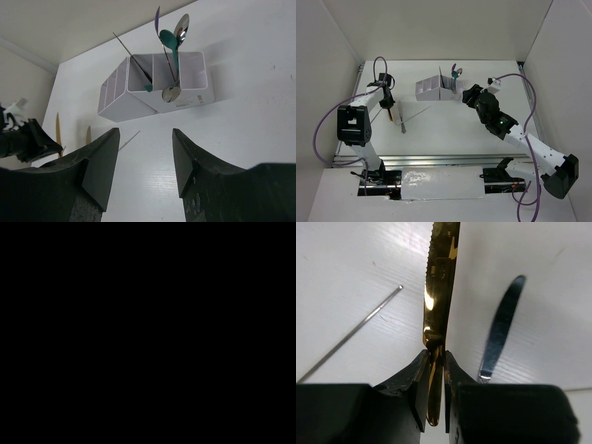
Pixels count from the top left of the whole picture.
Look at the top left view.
How big is the sideways gap from the hand to the silver spoon at <181, 25>, and which way?
Answer:
right by 6.4 cm
Would you say the teal spoon at <169, 39> is left or right of the gripper?
Answer:
right
Sideways adjustment for the white organizer box at <139, 99>?
Answer:
left by 2.4 cm
Along the direction of approach, how far does the white organizer box at <139, 99> lie ahead of the tips?
Answer:
18.7 cm
How far forward, along the gripper's axis, is the teal spoon at <169, 39> from the tips of the jaws?
Answer:
26.2 cm
